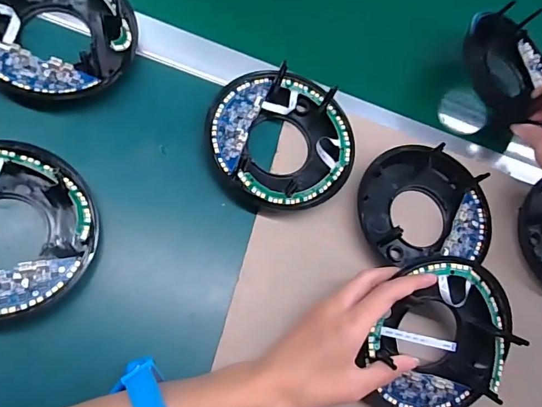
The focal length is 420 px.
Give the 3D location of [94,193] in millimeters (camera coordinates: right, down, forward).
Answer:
(-140, -7, 336)

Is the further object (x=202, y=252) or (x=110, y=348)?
(x=202, y=252)

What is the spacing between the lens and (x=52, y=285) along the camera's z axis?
293 millimetres

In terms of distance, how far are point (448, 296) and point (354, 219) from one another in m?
0.10

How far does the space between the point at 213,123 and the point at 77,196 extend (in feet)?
0.41

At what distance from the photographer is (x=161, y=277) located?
12.86 inches

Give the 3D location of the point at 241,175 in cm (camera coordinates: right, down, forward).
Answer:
(-2.3, -2.1, 33.2)

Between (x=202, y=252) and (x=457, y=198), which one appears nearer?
(x=202, y=252)

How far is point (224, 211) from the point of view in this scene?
357 millimetres

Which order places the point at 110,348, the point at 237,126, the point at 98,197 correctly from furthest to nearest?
1. the point at 237,126
2. the point at 98,197
3. the point at 110,348

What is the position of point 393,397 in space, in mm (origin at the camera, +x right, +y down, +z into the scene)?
(96, 153, 317)

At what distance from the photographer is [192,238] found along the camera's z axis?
0.34m

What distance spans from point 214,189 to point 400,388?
0.725ft

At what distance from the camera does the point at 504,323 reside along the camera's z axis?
1.095 ft

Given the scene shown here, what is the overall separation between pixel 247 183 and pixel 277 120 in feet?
0.30

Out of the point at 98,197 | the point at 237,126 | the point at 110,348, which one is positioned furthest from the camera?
the point at 237,126

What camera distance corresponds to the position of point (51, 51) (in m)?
0.36

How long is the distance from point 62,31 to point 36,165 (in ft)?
0.42

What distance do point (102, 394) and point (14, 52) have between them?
272 millimetres

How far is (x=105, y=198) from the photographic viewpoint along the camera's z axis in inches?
13.28

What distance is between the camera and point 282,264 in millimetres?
349

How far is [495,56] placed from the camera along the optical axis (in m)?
0.47
